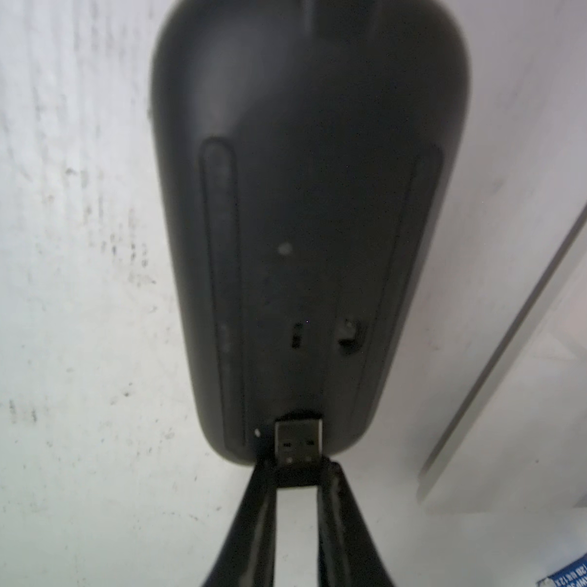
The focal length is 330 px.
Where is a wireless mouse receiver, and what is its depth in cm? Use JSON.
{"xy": [297, 443], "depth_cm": 8.6}
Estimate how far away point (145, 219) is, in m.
0.08
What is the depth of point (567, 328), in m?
0.10
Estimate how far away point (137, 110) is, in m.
0.07
